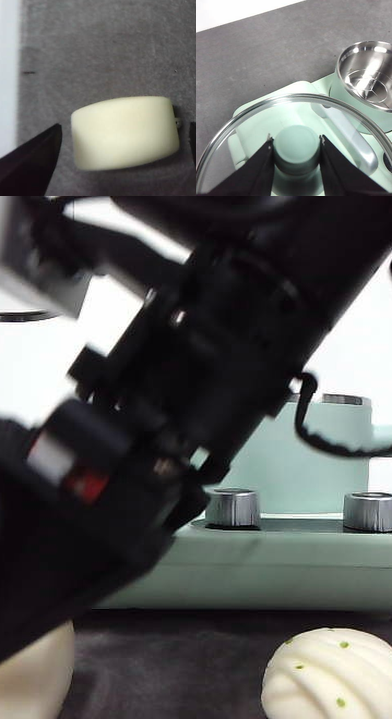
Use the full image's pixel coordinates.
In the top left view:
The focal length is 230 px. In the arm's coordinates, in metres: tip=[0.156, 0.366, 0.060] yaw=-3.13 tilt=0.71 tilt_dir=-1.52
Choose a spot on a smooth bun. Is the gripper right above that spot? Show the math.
Smooth bun: pixel (125, 131)
Where the gripper would land: (127, 130)
Gap right in the image ≈ -0.001 m
Gap up in the image ≈ -0.001 m
Image right, in the arm's axes = (cos(yaw), sin(yaw)) = (cos(-3.13), sin(-3.13)) = (-1.000, -0.012)
Image up, in the arm's axes = (-sin(yaw), cos(yaw)) = (0.012, -1.000)
Move = gap right · image right + gap up · image up = -0.001 · (-1.000, -0.012) + (-0.001) · (0.012, -1.000) = (0.001, 0.001) m
New position = tip + move = (0.156, 0.366) + (0.001, 0.001) = (0.157, 0.367) m
Length of the move = √(0.001² + 0.001²) = 0.001 m
Lined up (within 0.02 m)? 0.001 < 0.02, so yes
